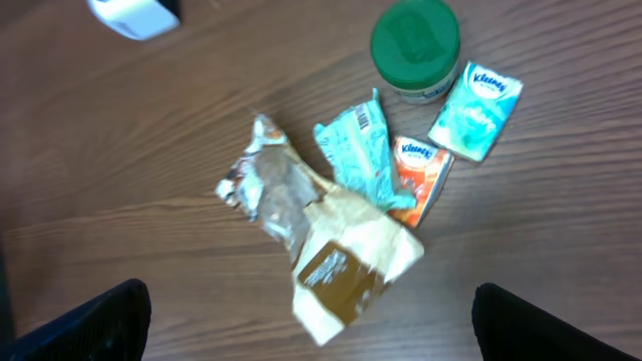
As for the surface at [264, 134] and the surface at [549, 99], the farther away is the surface at [264, 134].
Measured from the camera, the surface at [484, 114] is 27.4 cm away.
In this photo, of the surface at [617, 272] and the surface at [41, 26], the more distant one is the surface at [41, 26].
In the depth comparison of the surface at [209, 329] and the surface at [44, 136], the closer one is the surface at [209, 329].
